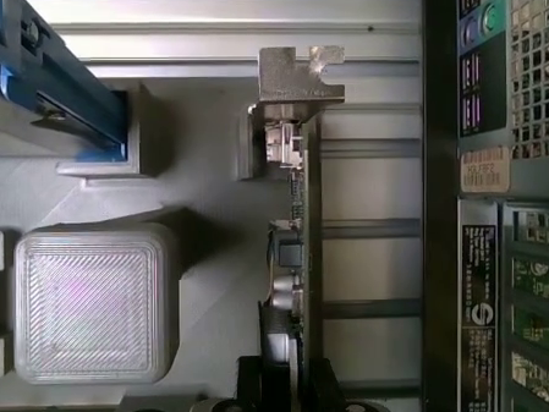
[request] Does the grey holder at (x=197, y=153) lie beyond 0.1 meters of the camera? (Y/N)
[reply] Y.
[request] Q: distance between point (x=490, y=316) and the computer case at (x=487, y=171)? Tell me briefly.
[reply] From point (x=490, y=316) to the computer case at (x=487, y=171) it is 0.069 meters.
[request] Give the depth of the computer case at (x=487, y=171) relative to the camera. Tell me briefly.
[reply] Along the camera's viewing axis, the computer case at (x=487, y=171) is 0.196 meters out.
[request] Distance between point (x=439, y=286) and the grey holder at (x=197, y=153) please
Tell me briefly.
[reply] Point (x=439, y=286) and the grey holder at (x=197, y=153) are 0.126 meters apart.
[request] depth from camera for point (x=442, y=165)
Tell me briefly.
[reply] Point (x=442, y=165) lies at roughly 0.221 meters from the camera.
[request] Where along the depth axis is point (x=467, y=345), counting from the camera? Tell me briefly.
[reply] The estimated depth of point (x=467, y=345) from the camera is 0.222 meters.
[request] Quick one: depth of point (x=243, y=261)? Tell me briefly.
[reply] The camera sees point (x=243, y=261) at a depth of 0.224 meters.
